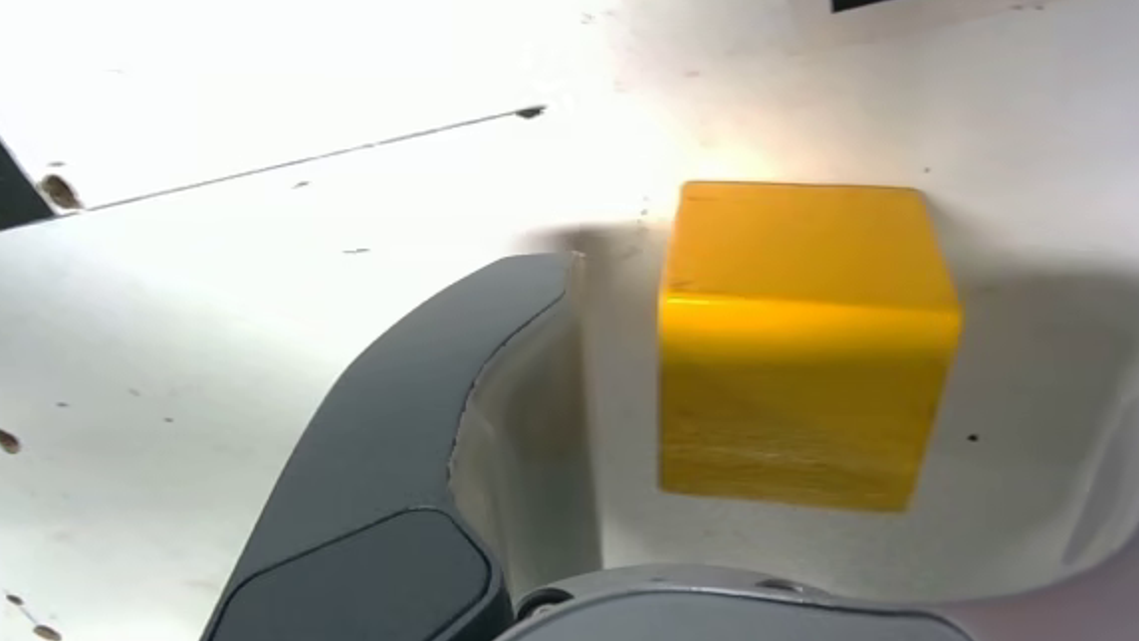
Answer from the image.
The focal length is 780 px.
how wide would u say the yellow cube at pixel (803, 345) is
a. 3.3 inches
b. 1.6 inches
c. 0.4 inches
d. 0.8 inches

b.

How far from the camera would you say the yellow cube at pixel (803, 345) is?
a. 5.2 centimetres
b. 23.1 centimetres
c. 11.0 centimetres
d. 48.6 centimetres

c.

